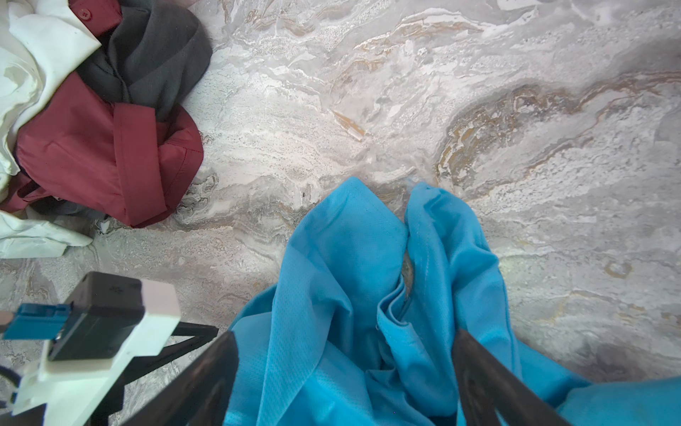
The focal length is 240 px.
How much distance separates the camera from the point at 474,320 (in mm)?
150

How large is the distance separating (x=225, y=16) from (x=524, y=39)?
15.63 inches

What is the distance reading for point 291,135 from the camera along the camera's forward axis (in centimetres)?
28.4

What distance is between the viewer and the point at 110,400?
0.504ft

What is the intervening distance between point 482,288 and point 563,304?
7.2 centimetres

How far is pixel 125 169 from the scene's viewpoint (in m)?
0.27

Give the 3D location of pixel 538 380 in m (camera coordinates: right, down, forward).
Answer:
(0.127, 0.104, 0.154)

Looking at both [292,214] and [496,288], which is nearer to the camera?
[496,288]

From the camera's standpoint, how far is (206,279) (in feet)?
0.94

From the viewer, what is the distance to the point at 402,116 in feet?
0.80

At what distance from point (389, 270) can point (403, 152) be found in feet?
0.35

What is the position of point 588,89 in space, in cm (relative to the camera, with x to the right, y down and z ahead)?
(20.1, -9.0, 19.5)

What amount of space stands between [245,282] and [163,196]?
14.0cm

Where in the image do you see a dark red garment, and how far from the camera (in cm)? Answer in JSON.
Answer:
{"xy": [92, 140], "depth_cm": 26.0}

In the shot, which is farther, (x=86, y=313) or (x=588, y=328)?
(x=588, y=328)

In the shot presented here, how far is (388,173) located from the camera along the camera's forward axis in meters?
0.24

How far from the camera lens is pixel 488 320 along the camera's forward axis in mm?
145

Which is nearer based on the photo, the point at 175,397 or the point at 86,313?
the point at 175,397
